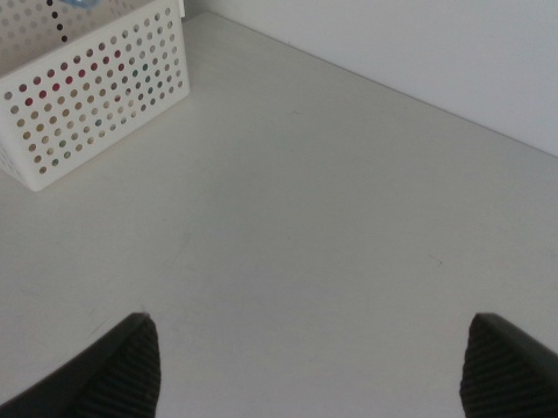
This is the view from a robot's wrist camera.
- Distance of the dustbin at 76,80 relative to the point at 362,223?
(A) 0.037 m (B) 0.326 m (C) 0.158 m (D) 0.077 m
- B
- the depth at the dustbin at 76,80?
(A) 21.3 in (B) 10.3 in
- A
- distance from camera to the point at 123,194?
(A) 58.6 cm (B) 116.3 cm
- A
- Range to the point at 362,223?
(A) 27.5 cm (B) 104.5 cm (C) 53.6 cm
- C
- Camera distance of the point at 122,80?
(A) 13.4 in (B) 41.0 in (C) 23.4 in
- C
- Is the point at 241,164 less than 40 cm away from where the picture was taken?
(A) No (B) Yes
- A
